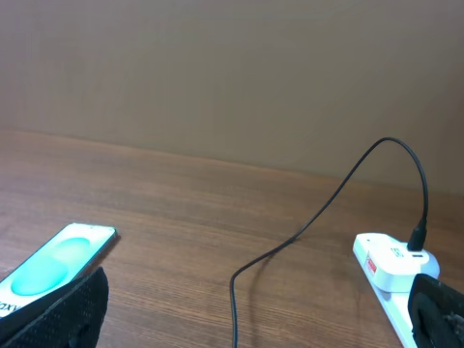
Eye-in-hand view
The distance from the fingertips to the small rectangular cyan-screened smartphone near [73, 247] is 13.7 inches.
